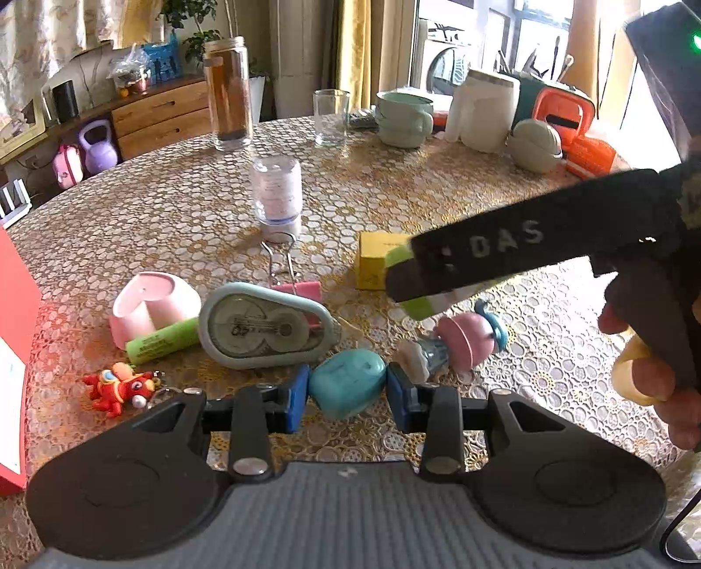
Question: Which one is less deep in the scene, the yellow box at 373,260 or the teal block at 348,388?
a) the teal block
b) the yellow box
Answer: a

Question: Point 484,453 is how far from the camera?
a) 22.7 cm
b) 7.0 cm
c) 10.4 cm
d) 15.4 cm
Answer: d

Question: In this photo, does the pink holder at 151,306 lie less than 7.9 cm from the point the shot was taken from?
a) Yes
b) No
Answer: b

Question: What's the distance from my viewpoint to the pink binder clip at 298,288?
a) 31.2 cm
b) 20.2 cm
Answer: b

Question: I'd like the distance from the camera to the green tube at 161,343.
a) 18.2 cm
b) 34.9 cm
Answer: a

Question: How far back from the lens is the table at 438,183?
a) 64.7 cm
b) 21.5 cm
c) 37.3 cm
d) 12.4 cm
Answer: c

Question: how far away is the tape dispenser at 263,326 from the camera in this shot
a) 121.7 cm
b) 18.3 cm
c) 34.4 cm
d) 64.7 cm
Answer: b

